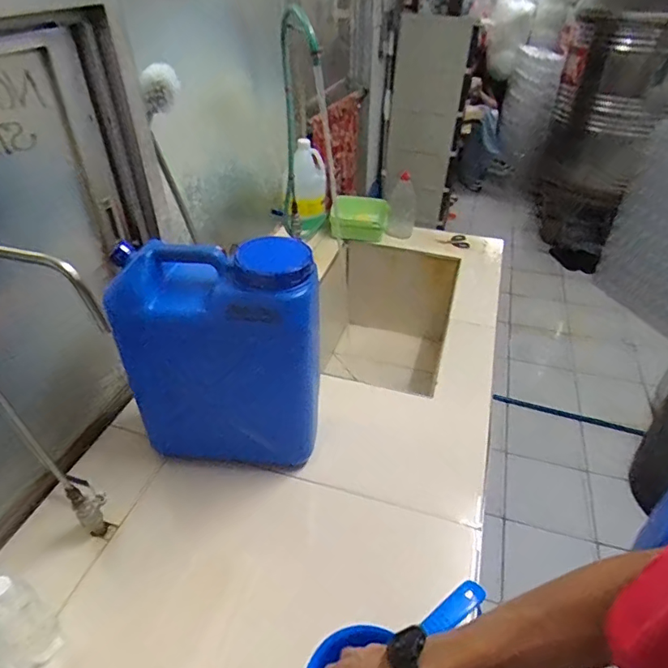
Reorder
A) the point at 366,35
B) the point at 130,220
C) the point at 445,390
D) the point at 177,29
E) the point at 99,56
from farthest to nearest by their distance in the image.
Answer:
the point at 366,35 > the point at 177,29 > the point at 445,390 > the point at 130,220 > the point at 99,56

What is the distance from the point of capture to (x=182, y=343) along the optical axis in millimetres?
751

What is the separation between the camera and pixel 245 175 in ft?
4.450

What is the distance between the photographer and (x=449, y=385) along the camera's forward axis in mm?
1109

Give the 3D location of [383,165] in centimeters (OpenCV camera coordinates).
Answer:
(26.5, -90.7, 263.0)

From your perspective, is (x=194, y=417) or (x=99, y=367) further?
(x=99, y=367)

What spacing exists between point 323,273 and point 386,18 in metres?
1.523

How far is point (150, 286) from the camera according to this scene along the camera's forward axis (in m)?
0.734

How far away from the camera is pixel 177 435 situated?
0.868 metres

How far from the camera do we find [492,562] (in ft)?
5.334

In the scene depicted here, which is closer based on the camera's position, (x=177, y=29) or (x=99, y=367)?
(x=99, y=367)

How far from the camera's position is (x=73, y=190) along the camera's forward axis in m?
0.840

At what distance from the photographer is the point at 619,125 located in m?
2.308

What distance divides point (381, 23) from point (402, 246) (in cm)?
138.9

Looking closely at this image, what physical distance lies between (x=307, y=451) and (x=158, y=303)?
1.269 ft

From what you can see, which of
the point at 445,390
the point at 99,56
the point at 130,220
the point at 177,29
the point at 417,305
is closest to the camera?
the point at 99,56

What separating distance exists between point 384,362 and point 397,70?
1.706m

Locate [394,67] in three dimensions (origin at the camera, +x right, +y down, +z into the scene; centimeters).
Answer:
(31.3, -138.0, 252.7)

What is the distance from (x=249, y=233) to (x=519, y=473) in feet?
4.097

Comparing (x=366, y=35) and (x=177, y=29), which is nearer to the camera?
(x=177, y=29)

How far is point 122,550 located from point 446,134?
2.383 meters

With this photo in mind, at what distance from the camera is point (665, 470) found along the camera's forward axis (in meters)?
1.584

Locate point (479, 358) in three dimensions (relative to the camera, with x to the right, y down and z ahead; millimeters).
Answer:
(354, 60, 1187)
